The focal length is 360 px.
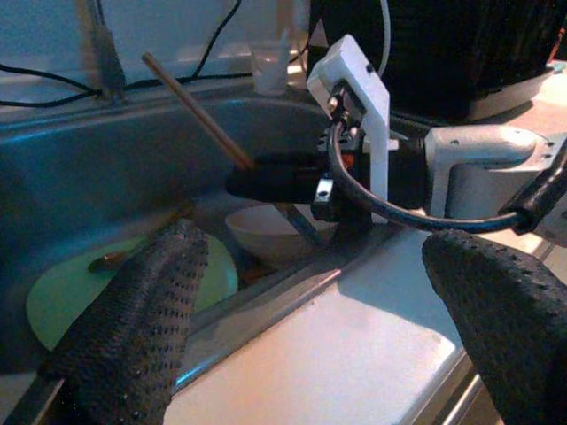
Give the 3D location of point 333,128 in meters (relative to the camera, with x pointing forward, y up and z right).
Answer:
(0.176, 0.043, 0.024)

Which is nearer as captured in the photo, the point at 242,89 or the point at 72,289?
the point at 72,289

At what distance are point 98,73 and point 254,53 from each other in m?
0.219

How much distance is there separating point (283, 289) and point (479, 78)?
0.392 metres

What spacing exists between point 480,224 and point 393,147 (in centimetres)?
9.2

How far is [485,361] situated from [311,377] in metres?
0.100

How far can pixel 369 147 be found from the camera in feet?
0.699

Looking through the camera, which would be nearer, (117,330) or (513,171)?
(117,330)

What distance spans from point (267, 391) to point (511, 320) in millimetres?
116

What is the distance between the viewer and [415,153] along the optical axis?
223 mm

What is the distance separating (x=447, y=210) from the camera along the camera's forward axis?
22.4 centimetres

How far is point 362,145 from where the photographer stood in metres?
0.221

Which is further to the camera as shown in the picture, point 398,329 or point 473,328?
point 398,329

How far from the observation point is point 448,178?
216mm

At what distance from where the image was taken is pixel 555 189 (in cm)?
15.1

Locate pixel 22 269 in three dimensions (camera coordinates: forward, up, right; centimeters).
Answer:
(41.0, -6.3, -30.3)

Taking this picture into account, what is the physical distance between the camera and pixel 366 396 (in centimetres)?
15.3

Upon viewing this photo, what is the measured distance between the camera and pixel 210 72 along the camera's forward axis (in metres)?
0.610

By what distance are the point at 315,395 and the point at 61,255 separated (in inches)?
16.41

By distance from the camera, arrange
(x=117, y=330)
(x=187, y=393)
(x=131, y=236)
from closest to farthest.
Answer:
(x=117, y=330)
(x=187, y=393)
(x=131, y=236)

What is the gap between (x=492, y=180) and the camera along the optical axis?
20.1 cm

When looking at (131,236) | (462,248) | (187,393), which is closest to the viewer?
(462,248)

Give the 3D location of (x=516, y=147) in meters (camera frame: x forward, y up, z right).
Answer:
(0.201, 0.039, 0.133)
